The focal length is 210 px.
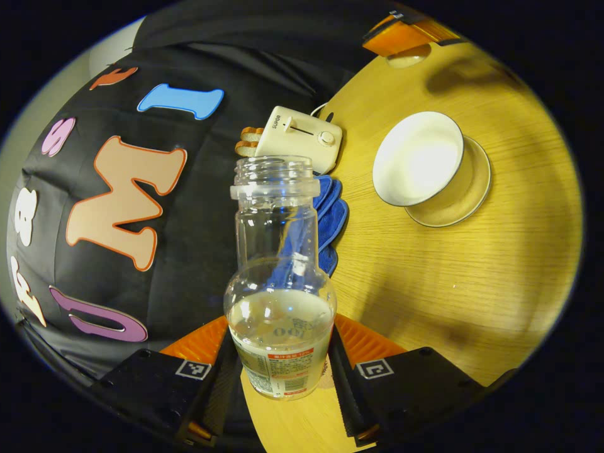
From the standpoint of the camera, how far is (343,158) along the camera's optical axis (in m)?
0.38

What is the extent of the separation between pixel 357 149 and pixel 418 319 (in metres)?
0.32

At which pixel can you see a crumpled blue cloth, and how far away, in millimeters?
(332, 217), 316 millimeters

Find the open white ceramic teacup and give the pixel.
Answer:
(418, 158)

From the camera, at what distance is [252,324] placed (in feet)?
0.28

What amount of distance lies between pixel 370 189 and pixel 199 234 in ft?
1.40

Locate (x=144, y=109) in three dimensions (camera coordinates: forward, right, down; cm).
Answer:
(38.9, -49.3, -44.1)

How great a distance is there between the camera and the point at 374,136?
11.62 inches

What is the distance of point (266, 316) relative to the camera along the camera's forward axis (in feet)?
0.28

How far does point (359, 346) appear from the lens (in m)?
0.09

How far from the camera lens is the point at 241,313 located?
88 millimetres

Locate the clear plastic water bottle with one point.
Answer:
(279, 295)

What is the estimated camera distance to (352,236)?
27.1 centimetres

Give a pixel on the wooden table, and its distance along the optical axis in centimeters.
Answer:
(447, 283), 12.0 centimeters

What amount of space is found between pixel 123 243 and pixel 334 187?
545 millimetres

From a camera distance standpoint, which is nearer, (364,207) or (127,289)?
(364,207)

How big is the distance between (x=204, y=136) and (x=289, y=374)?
618mm

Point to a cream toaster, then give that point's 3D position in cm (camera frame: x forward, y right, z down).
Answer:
[299, 137], at (34.0, -0.2, -18.7)

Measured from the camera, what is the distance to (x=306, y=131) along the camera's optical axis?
0.34 metres

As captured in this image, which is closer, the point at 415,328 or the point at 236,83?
the point at 415,328

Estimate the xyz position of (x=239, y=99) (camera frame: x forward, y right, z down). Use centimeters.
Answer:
(52.6, -19.6, -49.0)
